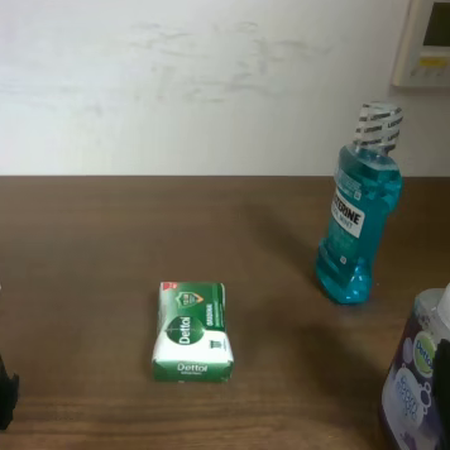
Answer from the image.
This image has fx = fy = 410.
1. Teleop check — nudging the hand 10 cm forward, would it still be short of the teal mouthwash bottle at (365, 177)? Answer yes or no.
Yes
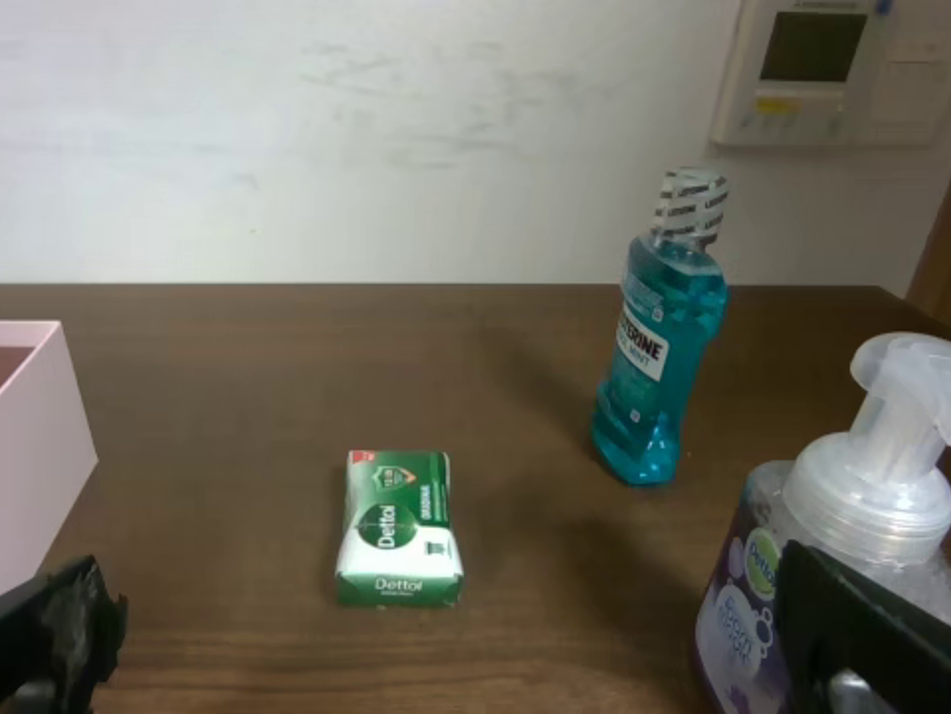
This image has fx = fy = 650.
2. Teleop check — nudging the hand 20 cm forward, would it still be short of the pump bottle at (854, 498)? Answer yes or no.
No
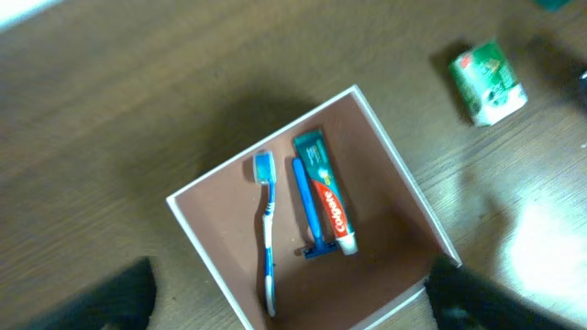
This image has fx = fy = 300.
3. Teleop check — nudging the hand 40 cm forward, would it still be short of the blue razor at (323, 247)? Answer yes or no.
No
